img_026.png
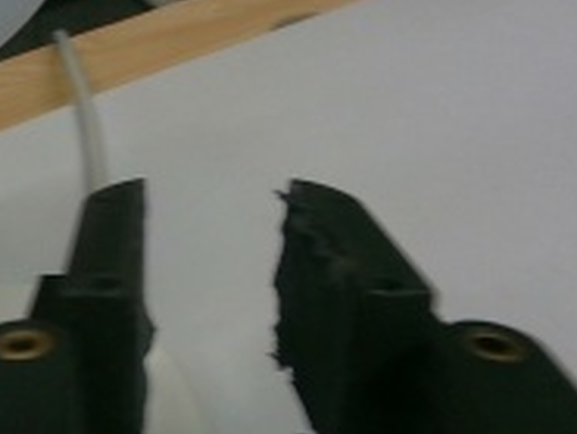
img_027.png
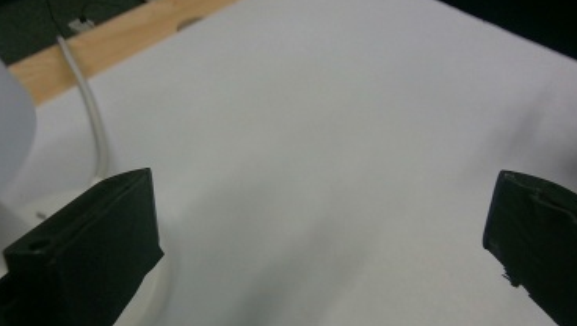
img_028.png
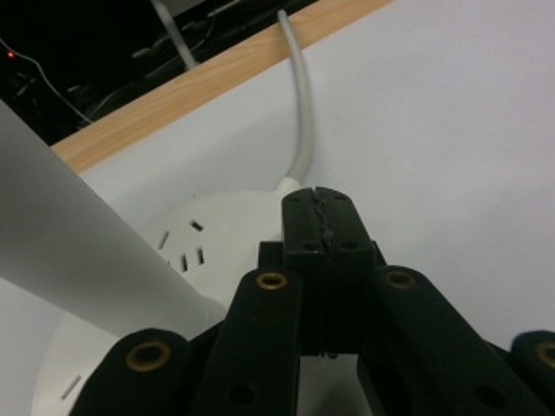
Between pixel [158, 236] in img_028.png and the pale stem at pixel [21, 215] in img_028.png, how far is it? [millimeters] approx. 87 mm
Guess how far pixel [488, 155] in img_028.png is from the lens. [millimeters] approx. 158 mm
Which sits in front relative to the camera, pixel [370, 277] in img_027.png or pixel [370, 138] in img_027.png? pixel [370, 277] in img_027.png
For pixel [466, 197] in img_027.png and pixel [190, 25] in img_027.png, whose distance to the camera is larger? pixel [190, 25] in img_027.png
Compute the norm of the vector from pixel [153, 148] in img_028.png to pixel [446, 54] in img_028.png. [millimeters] approx. 182 mm
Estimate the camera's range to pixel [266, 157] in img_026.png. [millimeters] approx. 285 mm
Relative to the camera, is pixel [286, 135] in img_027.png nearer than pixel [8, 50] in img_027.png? yes
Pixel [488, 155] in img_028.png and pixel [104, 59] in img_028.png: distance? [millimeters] approx. 1824 mm
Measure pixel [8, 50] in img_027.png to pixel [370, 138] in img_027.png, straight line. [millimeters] approx. 1602 mm
